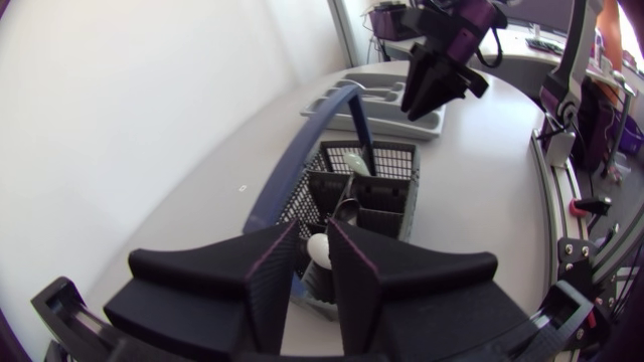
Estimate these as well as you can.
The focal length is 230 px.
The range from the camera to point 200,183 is 595 mm.
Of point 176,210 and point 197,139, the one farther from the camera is point 197,139.
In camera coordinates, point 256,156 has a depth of 612 mm.
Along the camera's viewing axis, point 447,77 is 219 mm out.
